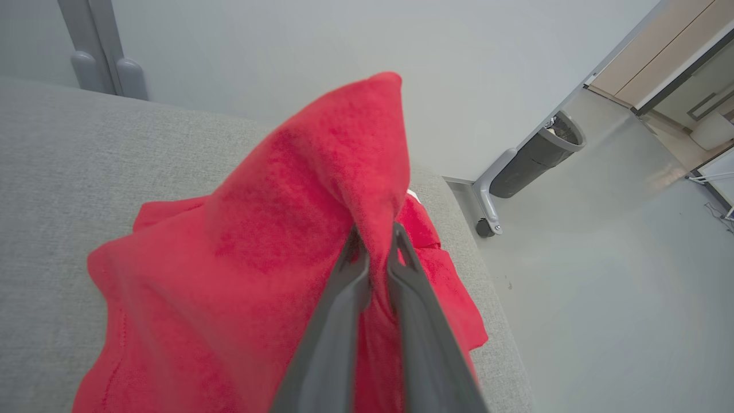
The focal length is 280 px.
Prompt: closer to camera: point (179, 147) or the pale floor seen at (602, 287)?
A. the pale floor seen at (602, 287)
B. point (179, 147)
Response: B

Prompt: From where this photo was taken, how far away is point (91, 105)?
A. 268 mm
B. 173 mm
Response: A

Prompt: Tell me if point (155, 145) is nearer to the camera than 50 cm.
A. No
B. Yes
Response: B

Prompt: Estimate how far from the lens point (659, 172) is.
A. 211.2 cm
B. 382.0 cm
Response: A

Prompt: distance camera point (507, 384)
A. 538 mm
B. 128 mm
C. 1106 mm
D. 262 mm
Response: D

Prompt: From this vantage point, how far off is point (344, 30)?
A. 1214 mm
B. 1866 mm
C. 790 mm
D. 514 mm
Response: D

